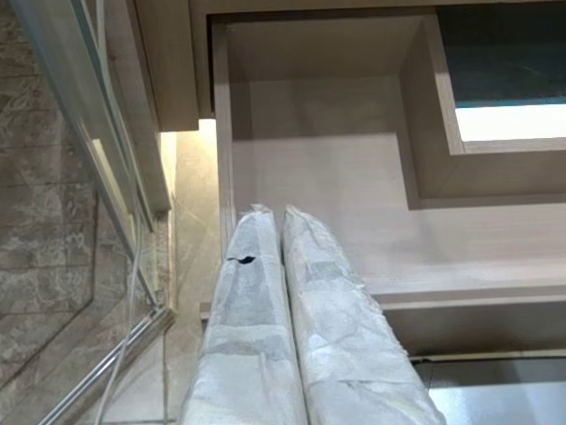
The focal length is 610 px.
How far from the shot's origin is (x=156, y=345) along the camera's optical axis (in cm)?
96.2

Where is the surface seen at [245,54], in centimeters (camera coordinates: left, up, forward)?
(5.6, 21.0, 83.1)

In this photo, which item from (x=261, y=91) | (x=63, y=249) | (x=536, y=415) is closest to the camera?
(x=536, y=415)

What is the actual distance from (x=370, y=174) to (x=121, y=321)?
0.451 m

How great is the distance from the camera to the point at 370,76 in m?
0.904

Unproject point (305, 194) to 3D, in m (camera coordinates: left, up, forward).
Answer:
(-0.025, 0.021, 0.816)

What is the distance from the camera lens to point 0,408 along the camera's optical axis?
2.841ft

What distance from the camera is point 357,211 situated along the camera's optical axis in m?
0.812

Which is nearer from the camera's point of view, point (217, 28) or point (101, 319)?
point (217, 28)

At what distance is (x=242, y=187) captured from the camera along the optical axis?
811 mm

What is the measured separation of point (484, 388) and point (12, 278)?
29.12 inches

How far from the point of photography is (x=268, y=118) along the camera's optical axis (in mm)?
860

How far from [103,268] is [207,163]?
0.916 ft

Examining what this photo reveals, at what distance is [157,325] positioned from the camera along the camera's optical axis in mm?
950

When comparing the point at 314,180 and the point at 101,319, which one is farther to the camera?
the point at 101,319

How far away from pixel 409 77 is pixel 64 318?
2.094ft

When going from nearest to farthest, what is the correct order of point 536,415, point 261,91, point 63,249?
point 536,415 < point 261,91 < point 63,249

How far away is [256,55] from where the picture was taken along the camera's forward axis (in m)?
0.833

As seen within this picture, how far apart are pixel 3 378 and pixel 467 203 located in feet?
2.407

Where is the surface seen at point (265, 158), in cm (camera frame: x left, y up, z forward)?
(2.9, 7.0, 83.2)

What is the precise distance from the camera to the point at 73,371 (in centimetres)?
89.5

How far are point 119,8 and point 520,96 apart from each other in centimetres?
63.1

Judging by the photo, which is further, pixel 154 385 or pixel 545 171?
pixel 154 385
